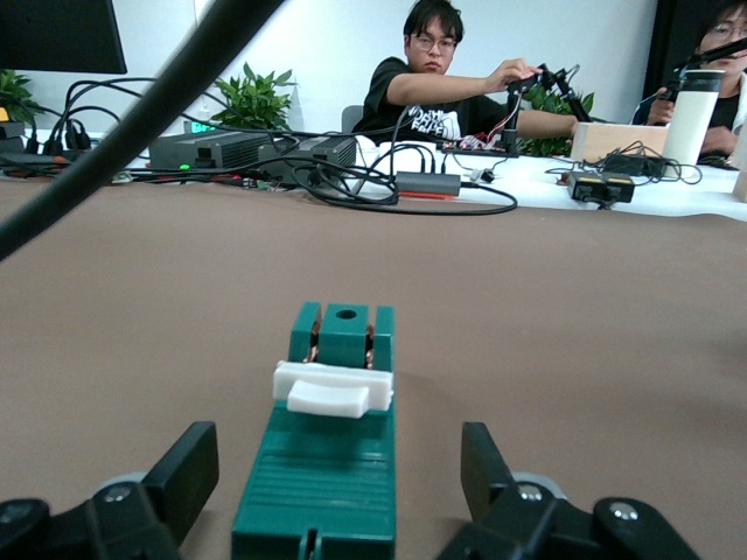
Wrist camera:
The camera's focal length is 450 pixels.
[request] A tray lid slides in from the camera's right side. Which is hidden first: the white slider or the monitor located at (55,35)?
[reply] the white slider
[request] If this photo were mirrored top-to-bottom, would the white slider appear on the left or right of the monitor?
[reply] right
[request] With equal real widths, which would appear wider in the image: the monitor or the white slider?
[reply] the white slider
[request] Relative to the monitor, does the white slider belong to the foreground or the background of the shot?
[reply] the foreground
